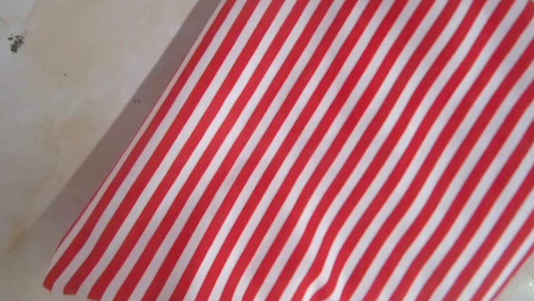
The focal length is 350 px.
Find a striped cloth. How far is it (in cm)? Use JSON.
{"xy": [384, 125], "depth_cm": 16.4}
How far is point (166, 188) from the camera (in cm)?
15.8
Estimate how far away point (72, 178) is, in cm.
17.3
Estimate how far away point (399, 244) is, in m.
0.165
